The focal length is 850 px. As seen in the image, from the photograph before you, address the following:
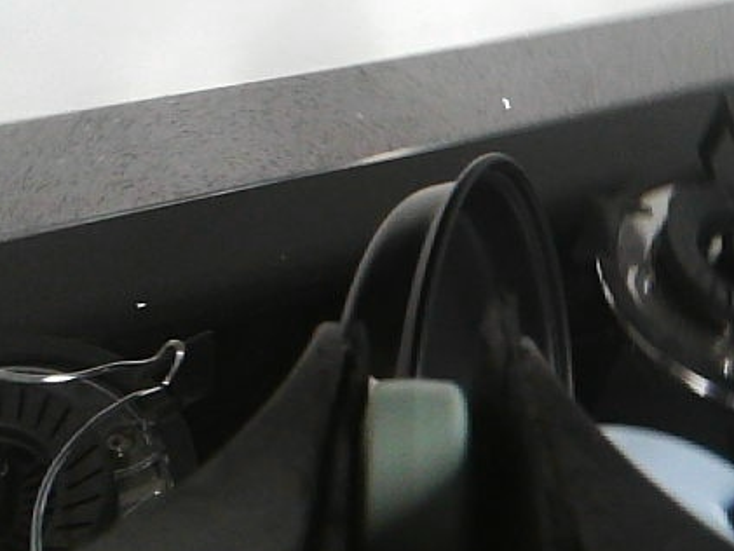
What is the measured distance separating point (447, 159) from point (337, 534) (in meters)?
0.510

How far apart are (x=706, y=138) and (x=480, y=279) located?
47.6 centimetres

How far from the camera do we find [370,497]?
9.6 centimetres

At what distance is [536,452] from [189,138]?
514 millimetres

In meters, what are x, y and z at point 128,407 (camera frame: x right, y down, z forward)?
(-0.109, 0.060, 0.414)

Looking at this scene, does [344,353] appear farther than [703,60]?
No

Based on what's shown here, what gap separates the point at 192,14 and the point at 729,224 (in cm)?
36.8

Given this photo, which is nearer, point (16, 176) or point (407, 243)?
point (407, 243)

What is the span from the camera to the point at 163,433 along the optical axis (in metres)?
0.423

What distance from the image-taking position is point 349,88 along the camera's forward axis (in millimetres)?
625

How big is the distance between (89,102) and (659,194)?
384mm

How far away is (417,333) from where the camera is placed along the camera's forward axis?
15.1 cm

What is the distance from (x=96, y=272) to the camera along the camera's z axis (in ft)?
1.621

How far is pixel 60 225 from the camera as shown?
0.514 meters

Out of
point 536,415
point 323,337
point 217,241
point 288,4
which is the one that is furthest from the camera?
point 288,4

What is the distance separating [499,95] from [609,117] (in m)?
0.085

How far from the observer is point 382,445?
0.097 metres

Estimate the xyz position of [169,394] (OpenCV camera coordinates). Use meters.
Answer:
(-0.092, 0.056, 0.421)

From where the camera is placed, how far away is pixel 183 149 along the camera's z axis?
22.30 inches

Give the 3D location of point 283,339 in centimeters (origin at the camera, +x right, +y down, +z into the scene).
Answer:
(-4.6, 3.4, 48.0)

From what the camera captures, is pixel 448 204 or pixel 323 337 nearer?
pixel 323 337

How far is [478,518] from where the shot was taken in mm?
100

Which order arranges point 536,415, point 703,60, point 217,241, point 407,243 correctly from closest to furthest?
1. point 536,415
2. point 407,243
3. point 217,241
4. point 703,60
